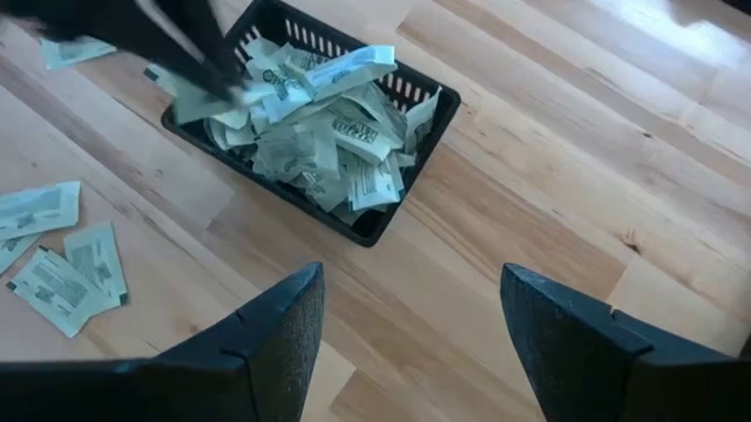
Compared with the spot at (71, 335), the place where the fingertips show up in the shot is higher.
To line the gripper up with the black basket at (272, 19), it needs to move 9 centimeters left.
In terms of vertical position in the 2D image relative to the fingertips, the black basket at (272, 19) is further up.
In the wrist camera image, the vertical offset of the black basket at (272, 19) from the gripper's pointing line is 9 centimeters up.
